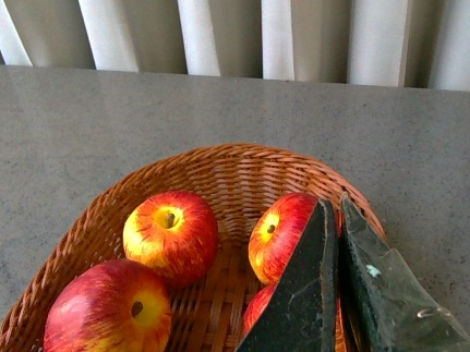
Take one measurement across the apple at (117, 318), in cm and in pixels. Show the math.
Actual span: about 7.2 cm
Edges: (47, 318), (171, 318)
Span in pixels = 171 - 47 = 124 px
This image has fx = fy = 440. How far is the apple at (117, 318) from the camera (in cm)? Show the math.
Depth = focal length * actual span / span in pixels = 440 * 7.2 / 124 = 25.5 cm
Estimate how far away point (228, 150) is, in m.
0.399
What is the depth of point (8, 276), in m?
0.369
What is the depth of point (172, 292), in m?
0.331
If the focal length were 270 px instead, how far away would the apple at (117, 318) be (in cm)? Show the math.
Depth = focal length * actual span / span in pixels = 270 * 7.2 / 124 = 15.7 cm
